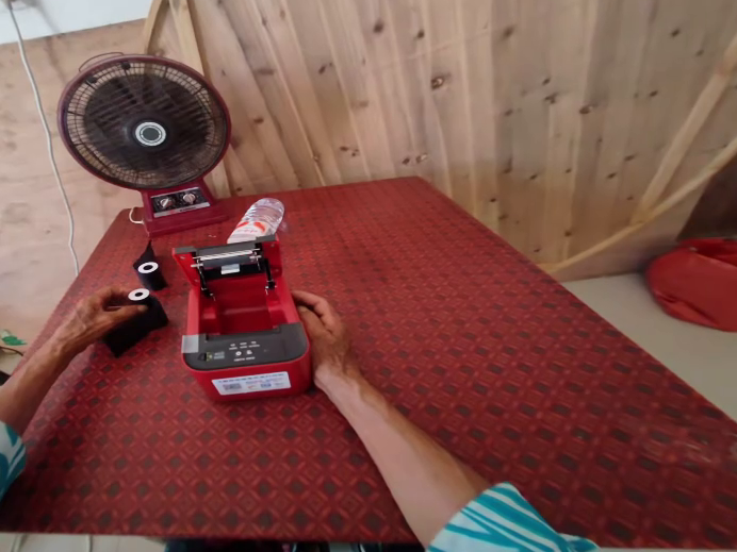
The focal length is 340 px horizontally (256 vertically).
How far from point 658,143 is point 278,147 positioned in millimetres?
1106

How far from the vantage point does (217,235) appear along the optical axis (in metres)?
0.623

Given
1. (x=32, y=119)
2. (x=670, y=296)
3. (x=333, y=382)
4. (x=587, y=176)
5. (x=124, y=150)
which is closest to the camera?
(x=333, y=382)

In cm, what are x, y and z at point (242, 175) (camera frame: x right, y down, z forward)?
(-30.8, -34.7, 82.8)

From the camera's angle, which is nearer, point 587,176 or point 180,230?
point 180,230

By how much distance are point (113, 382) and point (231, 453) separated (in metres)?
0.175

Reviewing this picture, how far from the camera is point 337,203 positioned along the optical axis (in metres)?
0.729

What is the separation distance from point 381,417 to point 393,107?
872 millimetres

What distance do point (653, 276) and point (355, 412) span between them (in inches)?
67.91

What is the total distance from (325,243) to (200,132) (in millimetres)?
351

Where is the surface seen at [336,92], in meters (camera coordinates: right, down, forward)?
(-0.058, -0.564, 0.770)

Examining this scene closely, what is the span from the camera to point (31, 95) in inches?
20.07

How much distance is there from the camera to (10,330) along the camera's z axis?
95.6 centimetres

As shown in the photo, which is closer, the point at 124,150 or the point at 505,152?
the point at 124,150

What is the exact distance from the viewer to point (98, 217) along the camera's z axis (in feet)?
2.600

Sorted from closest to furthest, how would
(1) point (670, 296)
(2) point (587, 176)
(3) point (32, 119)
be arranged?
(3) point (32, 119) → (2) point (587, 176) → (1) point (670, 296)

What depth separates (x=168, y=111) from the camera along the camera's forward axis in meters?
0.456

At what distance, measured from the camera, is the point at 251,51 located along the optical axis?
24.82 inches

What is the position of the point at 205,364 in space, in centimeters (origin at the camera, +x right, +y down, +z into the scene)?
(-14.4, 11.2, 30.3)

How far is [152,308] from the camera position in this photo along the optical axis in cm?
41.1

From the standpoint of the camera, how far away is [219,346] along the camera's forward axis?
317 millimetres

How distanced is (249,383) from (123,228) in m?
0.559

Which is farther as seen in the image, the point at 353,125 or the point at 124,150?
the point at 353,125
